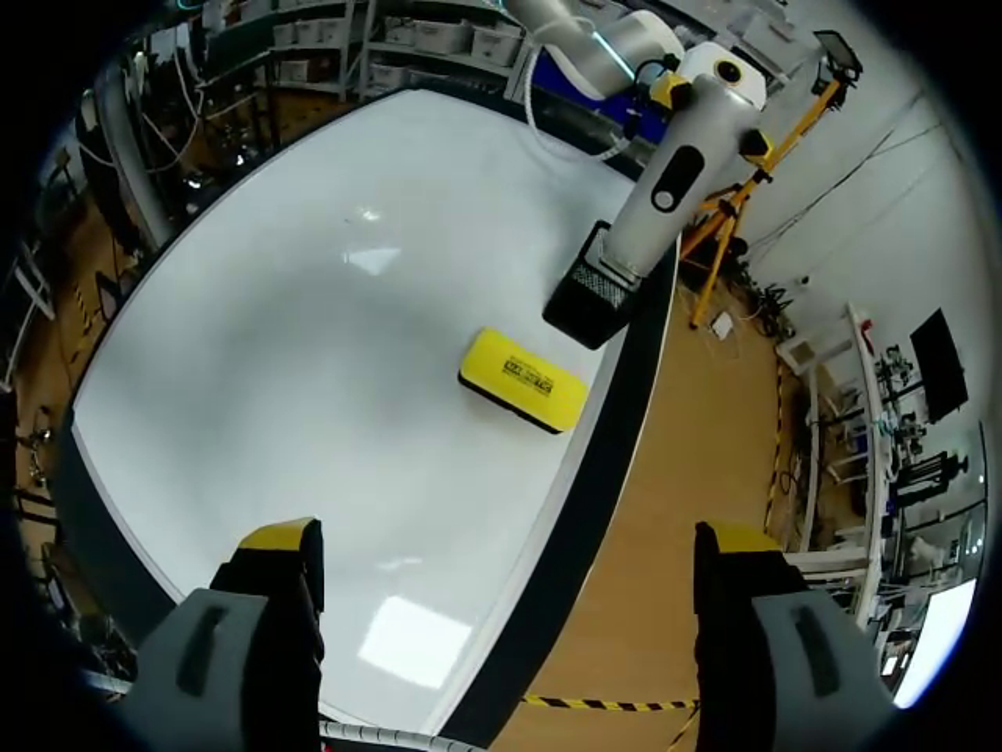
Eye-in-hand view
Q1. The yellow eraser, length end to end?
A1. 110 millimeters

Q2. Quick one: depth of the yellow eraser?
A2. 279 millimeters

